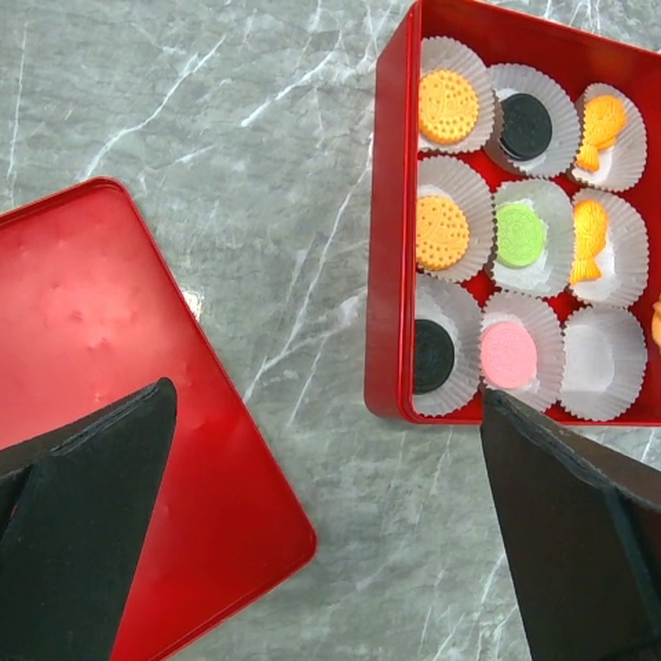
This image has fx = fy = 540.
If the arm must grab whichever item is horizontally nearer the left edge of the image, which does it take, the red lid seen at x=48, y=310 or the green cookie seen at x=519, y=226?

the red lid

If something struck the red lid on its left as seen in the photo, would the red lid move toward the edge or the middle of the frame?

the middle

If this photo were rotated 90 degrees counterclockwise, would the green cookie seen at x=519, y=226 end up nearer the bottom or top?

top

